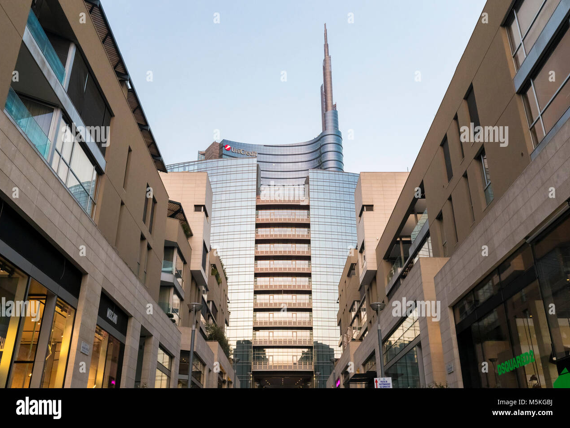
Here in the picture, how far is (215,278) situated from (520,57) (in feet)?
151

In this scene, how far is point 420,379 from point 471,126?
44.5 ft

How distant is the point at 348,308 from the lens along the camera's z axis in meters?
62.0

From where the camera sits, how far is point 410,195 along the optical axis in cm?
3317

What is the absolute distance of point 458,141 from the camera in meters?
24.4

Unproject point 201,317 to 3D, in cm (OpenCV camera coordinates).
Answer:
(-821, 1016, 4768)

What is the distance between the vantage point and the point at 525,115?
55.6ft

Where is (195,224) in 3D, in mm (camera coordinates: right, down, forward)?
(-8851, 998, 48081)

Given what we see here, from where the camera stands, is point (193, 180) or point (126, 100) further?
point (193, 180)

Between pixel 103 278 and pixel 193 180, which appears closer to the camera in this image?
pixel 103 278

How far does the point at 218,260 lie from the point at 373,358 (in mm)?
28549

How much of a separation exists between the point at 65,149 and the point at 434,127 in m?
19.7

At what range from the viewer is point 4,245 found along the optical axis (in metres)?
13.0

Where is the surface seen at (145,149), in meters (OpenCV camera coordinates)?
(-8.31, -3.85, 28.94)

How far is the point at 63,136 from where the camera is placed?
17.8 m

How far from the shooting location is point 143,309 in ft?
88.0

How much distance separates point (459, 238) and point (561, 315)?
10878 millimetres

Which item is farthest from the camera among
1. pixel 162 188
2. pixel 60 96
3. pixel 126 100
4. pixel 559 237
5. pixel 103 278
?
pixel 162 188

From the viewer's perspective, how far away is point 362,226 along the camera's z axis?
48605mm

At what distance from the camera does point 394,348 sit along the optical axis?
3254cm

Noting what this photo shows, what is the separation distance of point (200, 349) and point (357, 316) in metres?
20.3

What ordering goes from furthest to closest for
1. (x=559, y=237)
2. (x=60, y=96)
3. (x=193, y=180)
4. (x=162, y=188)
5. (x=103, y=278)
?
(x=193, y=180), (x=162, y=188), (x=103, y=278), (x=60, y=96), (x=559, y=237)

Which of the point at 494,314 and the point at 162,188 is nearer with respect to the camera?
the point at 494,314
